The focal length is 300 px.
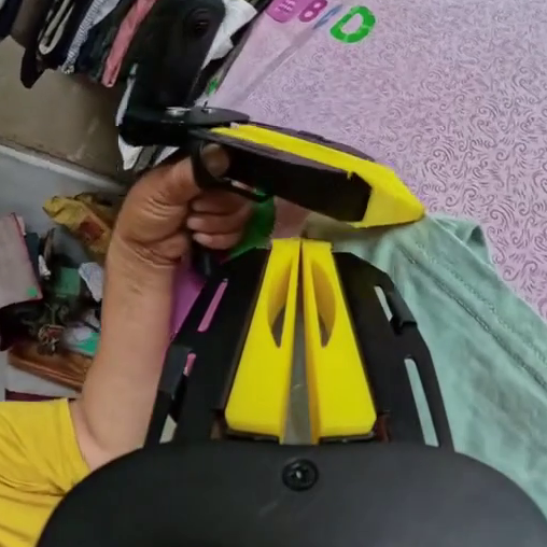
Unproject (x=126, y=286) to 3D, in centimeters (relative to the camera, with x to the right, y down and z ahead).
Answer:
(-14.0, 1.5, 27.3)

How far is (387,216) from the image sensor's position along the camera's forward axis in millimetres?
155

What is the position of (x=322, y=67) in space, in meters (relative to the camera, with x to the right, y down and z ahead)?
(0.049, -0.211, 0.265)

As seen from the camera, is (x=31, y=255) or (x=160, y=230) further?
(x=31, y=255)

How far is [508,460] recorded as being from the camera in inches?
4.28

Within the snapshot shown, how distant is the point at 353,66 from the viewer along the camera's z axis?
23.6cm

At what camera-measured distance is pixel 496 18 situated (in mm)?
144

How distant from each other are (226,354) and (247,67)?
17.93 inches

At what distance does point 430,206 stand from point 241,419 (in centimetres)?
16.8

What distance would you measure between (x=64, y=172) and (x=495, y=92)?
2.879 meters

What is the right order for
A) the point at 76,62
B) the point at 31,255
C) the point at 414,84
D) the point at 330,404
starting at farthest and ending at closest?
1. the point at 31,255
2. the point at 76,62
3. the point at 414,84
4. the point at 330,404

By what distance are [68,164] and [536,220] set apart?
9.586 feet

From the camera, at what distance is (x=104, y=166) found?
231.7cm

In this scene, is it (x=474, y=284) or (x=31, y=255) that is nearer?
(x=474, y=284)

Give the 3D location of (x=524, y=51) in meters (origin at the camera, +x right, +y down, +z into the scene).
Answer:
(0.179, -0.153, 0.131)

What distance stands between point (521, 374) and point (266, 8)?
61.9cm

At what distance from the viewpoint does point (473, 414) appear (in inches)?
5.04

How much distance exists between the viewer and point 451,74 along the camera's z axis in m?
0.172

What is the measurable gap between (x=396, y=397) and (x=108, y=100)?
249.8cm

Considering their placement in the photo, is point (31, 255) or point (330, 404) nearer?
point (330, 404)

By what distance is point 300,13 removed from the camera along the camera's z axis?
329mm

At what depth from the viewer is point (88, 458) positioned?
1.042ft

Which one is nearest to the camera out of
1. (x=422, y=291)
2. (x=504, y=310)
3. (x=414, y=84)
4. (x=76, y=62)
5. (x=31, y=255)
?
(x=504, y=310)
